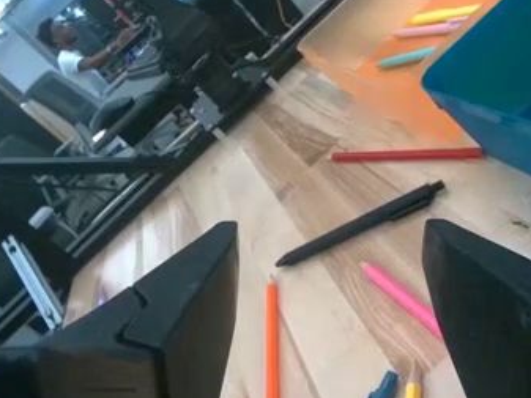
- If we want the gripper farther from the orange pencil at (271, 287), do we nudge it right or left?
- right
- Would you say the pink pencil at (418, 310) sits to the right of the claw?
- yes
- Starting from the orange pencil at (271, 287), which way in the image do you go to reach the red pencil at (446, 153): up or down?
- up
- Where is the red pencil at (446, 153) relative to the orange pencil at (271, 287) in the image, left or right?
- right
